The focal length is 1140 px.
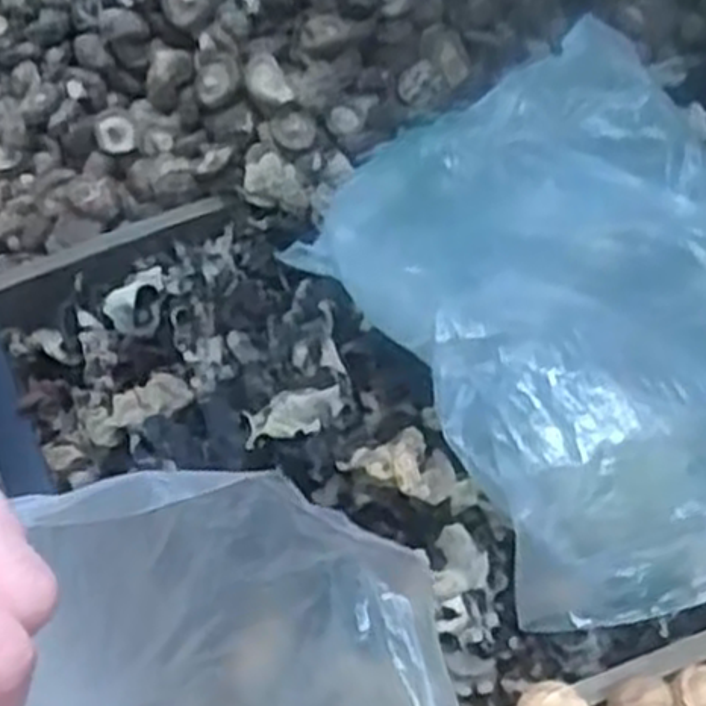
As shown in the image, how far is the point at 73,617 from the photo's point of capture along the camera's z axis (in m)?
0.39

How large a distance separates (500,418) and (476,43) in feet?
1.44

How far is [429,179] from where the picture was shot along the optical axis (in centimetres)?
69.0

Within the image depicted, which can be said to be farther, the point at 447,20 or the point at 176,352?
the point at 447,20

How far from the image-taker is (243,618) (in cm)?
45.2

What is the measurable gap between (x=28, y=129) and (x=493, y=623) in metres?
0.50

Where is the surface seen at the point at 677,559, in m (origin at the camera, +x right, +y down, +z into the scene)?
(0.152, 0.098, 0.539)

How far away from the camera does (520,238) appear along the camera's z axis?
62.8 cm

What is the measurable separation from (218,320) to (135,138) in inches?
7.60

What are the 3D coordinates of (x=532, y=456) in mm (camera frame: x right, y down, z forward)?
(84, 50, 542)

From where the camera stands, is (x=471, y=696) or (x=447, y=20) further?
(x=447, y=20)

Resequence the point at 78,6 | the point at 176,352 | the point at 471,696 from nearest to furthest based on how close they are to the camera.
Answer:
the point at 471,696 < the point at 176,352 < the point at 78,6

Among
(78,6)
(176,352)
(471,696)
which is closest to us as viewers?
(471,696)

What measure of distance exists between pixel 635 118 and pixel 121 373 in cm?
36.0

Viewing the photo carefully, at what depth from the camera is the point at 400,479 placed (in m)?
0.60

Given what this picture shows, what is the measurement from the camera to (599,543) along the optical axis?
1.746ft

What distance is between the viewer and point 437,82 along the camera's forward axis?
887 millimetres

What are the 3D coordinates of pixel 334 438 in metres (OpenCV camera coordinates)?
(-0.011, 0.049, 0.638)

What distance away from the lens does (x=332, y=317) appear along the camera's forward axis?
26.57 inches

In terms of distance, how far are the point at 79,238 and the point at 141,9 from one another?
0.586ft

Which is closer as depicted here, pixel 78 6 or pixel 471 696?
pixel 471 696

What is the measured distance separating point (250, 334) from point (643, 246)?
0.24 metres

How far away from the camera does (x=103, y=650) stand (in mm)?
420
